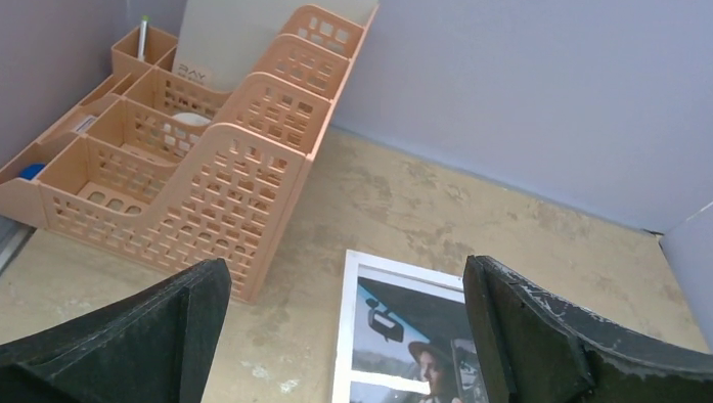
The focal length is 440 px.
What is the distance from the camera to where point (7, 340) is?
0.447 meters

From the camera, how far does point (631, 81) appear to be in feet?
2.381

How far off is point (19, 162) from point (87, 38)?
19.4cm

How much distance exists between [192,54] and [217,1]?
8.8 centimetres

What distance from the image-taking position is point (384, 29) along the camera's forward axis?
2.261 ft

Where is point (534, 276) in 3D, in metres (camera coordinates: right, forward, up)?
(0.311, 0.760, -0.131)

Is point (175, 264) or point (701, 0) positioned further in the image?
point (701, 0)

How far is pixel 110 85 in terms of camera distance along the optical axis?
634mm

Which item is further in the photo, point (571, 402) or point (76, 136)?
point (76, 136)

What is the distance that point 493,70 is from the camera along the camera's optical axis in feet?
2.392

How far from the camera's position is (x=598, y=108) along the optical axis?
0.770 meters

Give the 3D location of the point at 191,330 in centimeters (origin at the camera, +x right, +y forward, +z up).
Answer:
(-4.4, 11.9, -3.4)

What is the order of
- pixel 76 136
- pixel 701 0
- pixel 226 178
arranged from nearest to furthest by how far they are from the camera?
pixel 226 178 → pixel 76 136 → pixel 701 0

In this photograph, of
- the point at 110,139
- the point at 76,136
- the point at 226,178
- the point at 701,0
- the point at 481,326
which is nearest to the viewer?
the point at 481,326

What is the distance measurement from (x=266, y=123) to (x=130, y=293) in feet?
0.855

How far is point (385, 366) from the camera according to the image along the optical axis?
0.564 m

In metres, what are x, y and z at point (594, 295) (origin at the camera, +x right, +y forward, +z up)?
(0.434, 0.785, -0.170)

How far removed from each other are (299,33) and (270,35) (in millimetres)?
78

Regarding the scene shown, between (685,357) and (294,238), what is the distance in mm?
585

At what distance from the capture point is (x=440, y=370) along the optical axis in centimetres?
58.3

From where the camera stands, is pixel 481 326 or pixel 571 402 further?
pixel 481 326

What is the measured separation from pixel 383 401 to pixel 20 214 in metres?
0.468

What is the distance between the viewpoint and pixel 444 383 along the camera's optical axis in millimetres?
573
